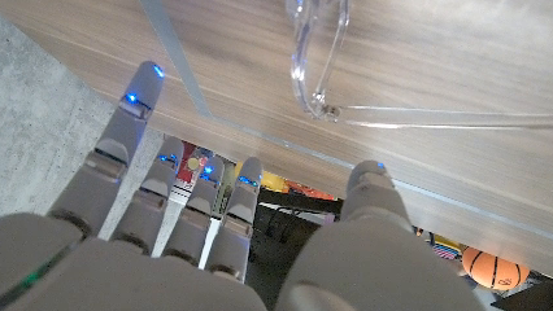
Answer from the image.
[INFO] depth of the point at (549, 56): 14.5 cm.
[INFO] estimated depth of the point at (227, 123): 39.4 cm.
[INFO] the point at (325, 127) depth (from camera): 29.4 cm.
